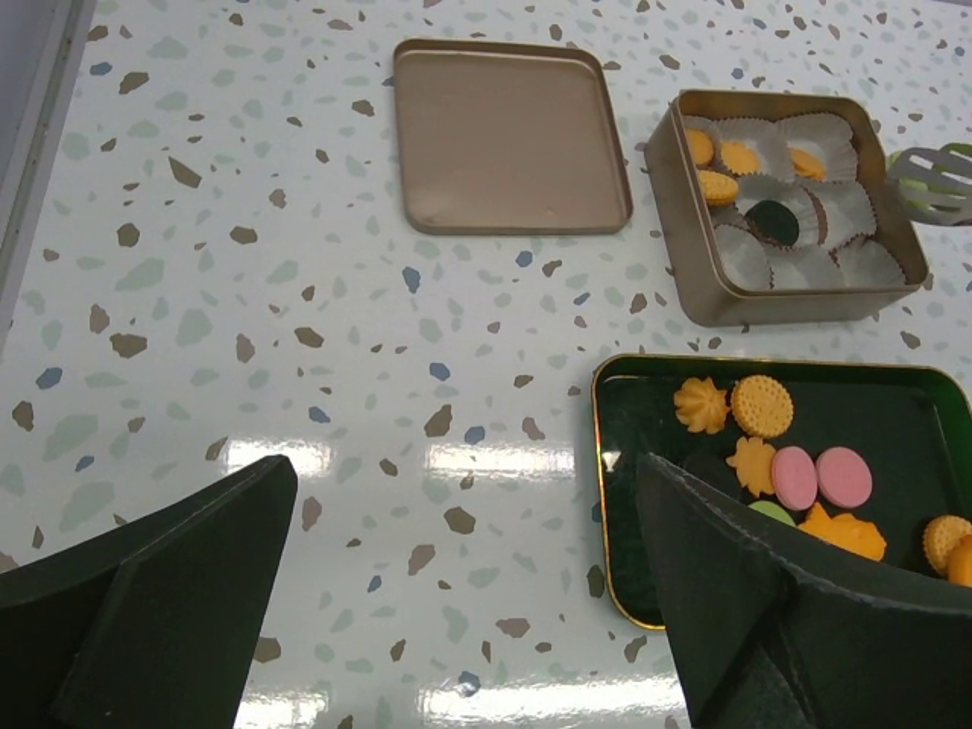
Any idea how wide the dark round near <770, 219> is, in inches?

roughly 1.8 inches

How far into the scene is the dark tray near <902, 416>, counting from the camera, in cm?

roughly 47.1 centimeters

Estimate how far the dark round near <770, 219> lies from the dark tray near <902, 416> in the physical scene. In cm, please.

roughly 19.2 centimeters

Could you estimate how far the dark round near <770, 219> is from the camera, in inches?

roughly 19.5 inches

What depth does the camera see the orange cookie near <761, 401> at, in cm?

roughly 43.6 centimeters

